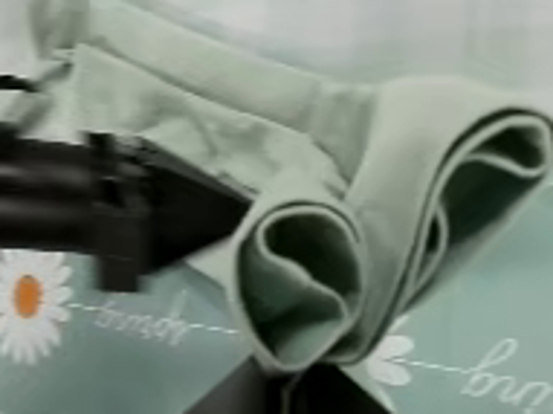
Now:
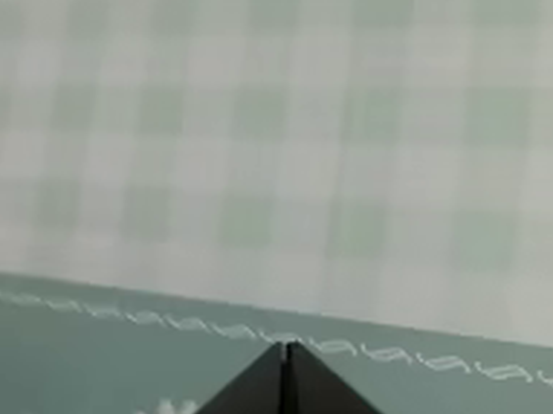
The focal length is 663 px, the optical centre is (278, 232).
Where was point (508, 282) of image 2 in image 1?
out of view
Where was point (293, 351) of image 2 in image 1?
on the gripper
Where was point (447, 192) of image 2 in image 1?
out of view
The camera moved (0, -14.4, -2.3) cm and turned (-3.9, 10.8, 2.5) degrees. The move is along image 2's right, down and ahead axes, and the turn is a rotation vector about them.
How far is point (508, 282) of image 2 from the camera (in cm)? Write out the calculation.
Same point in image 1: out of view, so can't triangulate
Estimated depth ≈ 40.2 cm
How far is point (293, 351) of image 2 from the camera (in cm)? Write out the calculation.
Same point in image 1: it moves with the camera, so can't triangulate
Estimated depth ≈ 18.8 cm
